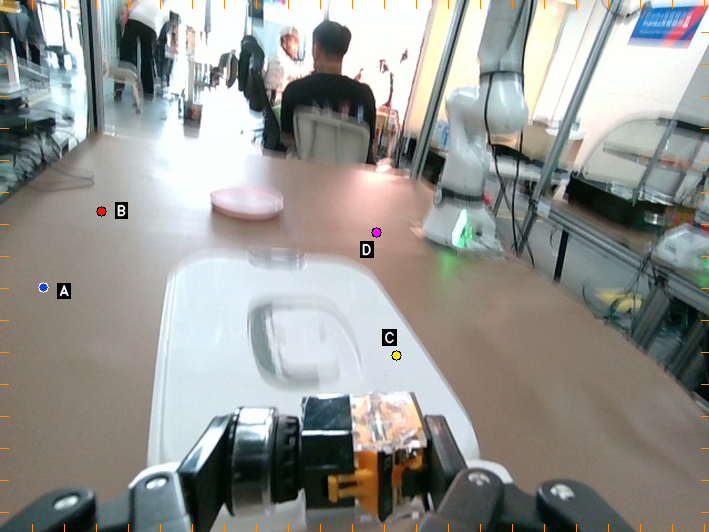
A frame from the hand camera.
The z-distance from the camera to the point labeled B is ninety-one centimetres.
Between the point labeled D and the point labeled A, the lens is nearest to the point labeled A.
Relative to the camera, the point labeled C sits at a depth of forty centimetres.
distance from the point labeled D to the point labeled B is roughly sixty-four centimetres
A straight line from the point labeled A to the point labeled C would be fifty-six centimetres long.
